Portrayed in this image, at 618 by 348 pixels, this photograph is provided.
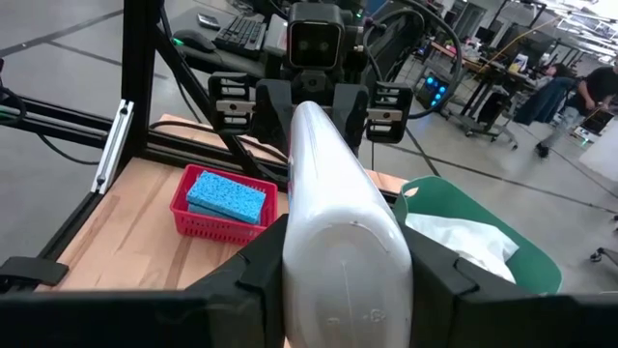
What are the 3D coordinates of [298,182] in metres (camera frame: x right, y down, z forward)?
(-0.003, 0.002, 0.101)

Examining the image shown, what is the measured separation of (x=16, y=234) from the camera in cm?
124.1

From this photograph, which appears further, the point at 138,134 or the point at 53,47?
the point at 53,47

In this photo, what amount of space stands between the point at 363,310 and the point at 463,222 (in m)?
0.614

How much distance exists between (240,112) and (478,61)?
534.0 cm

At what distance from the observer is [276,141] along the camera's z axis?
265mm

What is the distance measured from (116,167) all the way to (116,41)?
10.515 ft

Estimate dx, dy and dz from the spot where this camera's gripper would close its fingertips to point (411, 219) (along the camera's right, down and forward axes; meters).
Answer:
(0.186, 0.065, 0.491)

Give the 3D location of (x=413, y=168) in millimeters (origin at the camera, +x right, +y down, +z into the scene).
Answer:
(1039, -73, 3113)

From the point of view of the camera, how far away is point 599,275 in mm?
2593

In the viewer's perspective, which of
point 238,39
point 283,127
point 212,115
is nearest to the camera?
point 283,127

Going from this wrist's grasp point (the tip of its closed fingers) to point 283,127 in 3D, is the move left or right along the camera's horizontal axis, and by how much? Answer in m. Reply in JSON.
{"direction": "left", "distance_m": 0.030}

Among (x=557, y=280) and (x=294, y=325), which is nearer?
(x=294, y=325)

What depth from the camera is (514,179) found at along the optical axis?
376.6cm

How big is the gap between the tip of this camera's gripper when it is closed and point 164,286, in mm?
367

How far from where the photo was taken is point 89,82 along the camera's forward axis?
228.6 cm

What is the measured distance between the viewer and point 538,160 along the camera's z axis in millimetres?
4750

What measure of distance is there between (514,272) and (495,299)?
2.110 feet

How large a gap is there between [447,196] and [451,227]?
8.0 centimetres

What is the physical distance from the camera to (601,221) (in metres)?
3.590

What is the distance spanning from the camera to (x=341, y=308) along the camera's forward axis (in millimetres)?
74

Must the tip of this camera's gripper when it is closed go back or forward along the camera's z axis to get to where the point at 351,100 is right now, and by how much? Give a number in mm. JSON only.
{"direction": "forward", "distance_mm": 152}

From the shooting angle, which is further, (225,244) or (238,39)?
(238,39)

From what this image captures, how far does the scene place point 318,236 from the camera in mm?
74

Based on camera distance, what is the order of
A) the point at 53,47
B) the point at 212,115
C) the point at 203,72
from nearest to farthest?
1. the point at 212,115
2. the point at 203,72
3. the point at 53,47

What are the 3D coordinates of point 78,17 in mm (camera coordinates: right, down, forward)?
(-2315, -1588, 3127)

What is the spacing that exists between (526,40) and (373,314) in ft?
17.456
